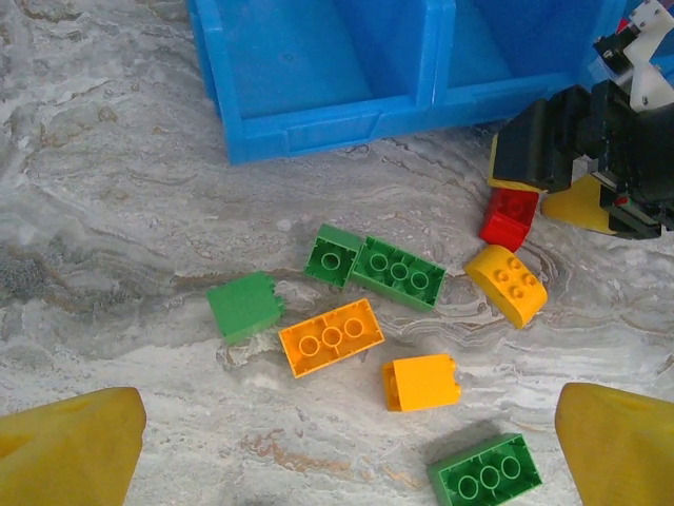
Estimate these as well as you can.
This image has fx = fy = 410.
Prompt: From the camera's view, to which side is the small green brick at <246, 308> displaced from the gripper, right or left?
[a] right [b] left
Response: b

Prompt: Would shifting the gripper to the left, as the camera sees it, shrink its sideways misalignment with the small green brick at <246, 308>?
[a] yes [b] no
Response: a

